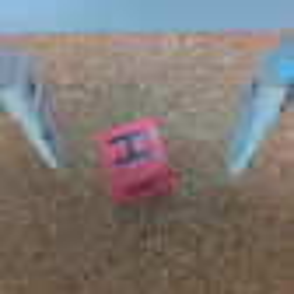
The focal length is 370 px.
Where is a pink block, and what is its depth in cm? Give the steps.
Location: (134, 162)
Edges: (104, 169), (161, 151)
Apparent size = √((161 − 104)² + (169 − 151)²) = 60 px
True size ≈ 3.2 cm
Distance = focal length × true size / apparent size = 370 × 3.2 / 60 = 19.7 cm
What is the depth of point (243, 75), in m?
0.258
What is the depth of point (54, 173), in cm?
24.3
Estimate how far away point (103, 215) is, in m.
0.229
